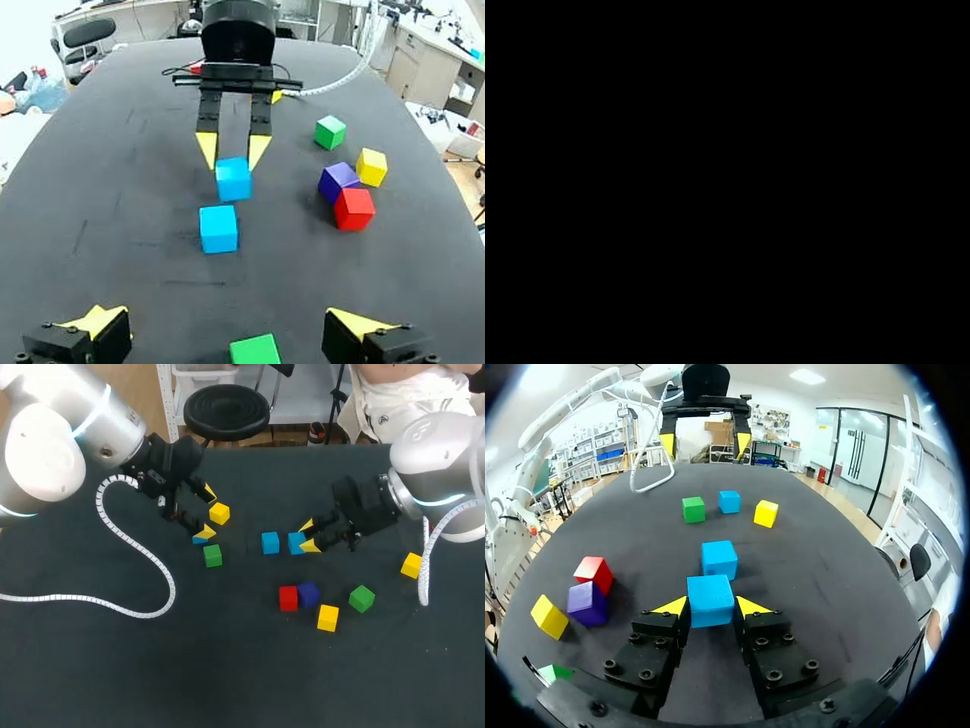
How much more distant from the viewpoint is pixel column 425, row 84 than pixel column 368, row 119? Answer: Roughly 45.0 inches
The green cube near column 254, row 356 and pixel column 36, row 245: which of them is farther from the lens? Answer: Pixel column 36, row 245
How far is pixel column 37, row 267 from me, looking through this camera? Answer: Roughly 8.2 inches
